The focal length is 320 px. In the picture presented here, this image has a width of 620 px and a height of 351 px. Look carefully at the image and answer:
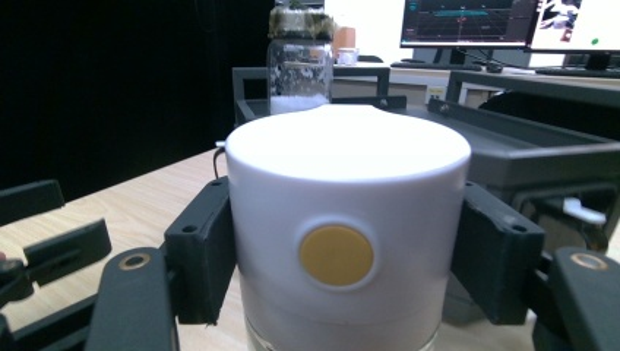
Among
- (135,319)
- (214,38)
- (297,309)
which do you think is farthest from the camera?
(214,38)

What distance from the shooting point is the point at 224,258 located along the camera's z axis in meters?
0.081

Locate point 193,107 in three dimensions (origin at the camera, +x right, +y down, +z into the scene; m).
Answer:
(-0.603, -0.355, 1.659)

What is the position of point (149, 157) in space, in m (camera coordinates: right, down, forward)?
(-0.750, -0.086, 1.494)

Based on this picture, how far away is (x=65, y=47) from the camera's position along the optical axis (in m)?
1.123

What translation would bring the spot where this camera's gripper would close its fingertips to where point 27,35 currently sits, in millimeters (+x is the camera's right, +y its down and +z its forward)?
(-921, -459, 913)

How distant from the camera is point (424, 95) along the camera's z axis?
5.106 feet

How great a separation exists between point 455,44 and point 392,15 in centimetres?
186.0

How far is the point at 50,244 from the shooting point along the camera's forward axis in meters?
0.180

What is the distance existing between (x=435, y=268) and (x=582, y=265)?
0.027 m

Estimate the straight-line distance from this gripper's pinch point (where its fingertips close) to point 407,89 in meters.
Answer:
1.617

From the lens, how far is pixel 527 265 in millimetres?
70

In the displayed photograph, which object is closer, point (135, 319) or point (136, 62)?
point (135, 319)

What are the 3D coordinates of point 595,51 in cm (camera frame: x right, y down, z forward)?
(125.3, -54.1, 138.5)

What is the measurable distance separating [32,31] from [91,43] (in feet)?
0.592

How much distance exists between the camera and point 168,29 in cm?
148.4

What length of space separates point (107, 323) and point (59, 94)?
141.4cm

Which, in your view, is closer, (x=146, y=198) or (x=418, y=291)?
(x=418, y=291)

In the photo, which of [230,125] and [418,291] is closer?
[418,291]

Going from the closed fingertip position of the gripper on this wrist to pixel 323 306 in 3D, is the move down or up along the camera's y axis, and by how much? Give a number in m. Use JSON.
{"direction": "down", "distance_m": 0.022}

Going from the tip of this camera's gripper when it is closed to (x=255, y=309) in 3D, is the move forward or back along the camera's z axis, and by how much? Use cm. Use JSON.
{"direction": "back", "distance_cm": 3.1}

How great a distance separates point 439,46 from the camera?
1.729 meters

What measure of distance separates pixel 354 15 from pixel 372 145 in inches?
160.61

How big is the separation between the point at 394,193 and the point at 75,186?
4.880ft

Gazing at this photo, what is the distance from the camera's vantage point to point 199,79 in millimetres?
1655

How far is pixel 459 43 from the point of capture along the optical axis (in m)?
1.672

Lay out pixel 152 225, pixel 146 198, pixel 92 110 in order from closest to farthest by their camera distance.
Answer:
pixel 152 225 < pixel 146 198 < pixel 92 110
